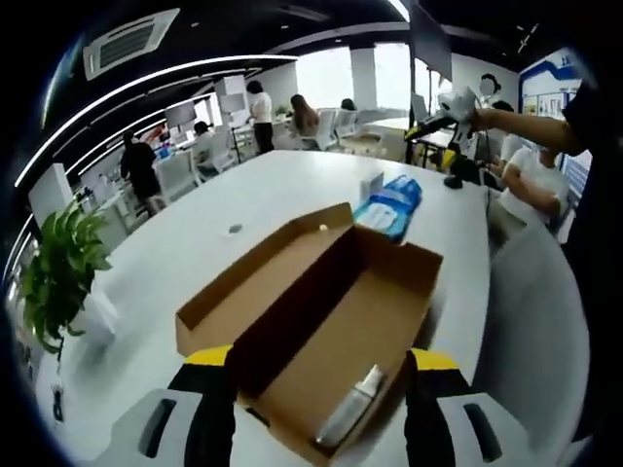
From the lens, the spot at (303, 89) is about 392cm away.
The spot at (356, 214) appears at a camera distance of 44cm.
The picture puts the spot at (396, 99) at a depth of 315cm.
